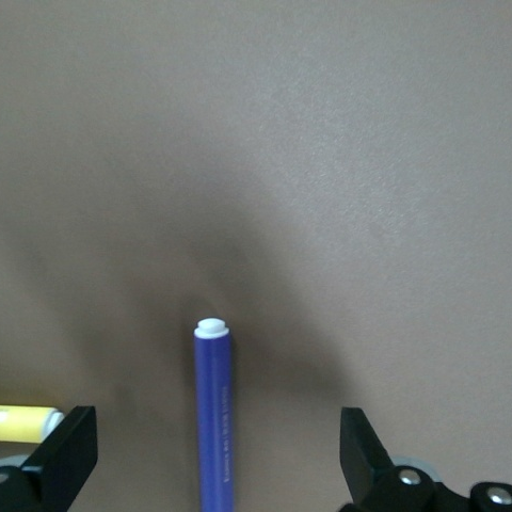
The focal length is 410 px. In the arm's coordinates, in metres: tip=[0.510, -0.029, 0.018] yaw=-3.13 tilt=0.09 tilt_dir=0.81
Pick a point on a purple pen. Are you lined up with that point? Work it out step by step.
Purple pen: pixel (216, 417)
Spot straight below the gripper: (224, 395)
Offset right in the picture ≈ -0.004 m
Offset up in the picture ≈ -0.011 m
Picture right, in the arm's axes = (cos(yaw), sin(yaw)) = (cos(-3.13), sin(-3.13)) = (-1.000, -0.012)
Picture up, in the arm's axes = (-sin(yaw), cos(yaw)) = (0.012, -1.000)
Move = offset right × picture right + offset up × picture up = -0.004 × (-1.000, -0.012) + (-0.011) × (0.012, -1.000) = (0.004, 0.011) m
New position = tip + move = (0.510, -0.029) + (0.004, 0.011) = (0.514, -0.018) m
Length of the move = √(0.004² + 0.011²) = 0.012 m
Lined up (within 0.02 m)? 0.012 < 0.02, so yes
